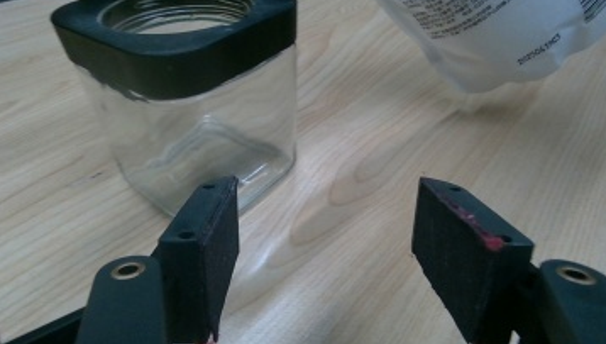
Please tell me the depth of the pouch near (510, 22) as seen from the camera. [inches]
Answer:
Maybe 7 inches.
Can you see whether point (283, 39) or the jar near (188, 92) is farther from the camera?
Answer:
The more distant is point (283, 39).
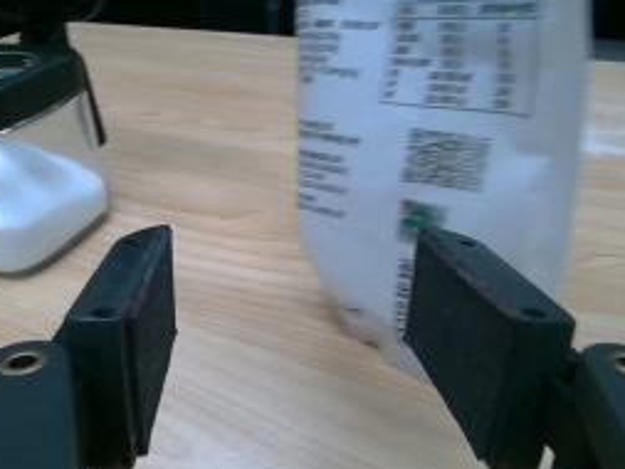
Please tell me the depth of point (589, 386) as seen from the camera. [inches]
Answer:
Maybe 3 inches.
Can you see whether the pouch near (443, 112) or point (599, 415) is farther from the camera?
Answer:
The more distant is the pouch near (443, 112).
